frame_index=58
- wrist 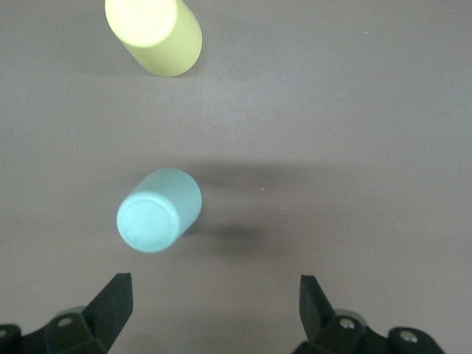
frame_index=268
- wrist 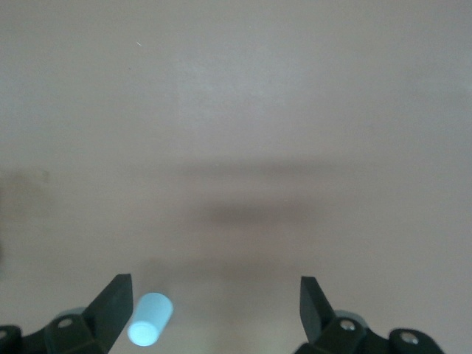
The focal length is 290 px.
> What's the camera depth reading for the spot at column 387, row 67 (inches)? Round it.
It's roughly 20 inches from the lens.
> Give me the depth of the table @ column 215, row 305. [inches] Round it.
About 25 inches from the camera.
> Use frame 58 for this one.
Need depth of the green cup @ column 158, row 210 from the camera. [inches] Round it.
I'd say 10 inches.
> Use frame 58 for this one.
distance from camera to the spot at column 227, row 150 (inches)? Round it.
It's about 13 inches away.
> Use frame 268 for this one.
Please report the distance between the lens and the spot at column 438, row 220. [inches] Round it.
Its depth is about 23 inches.
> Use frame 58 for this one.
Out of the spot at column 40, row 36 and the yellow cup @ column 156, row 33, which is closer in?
The closer one is the yellow cup @ column 156, row 33.
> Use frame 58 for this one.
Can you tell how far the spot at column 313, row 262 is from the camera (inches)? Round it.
Roughly 13 inches from the viewpoint.
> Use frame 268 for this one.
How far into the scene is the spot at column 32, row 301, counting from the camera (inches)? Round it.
Close to 25 inches.
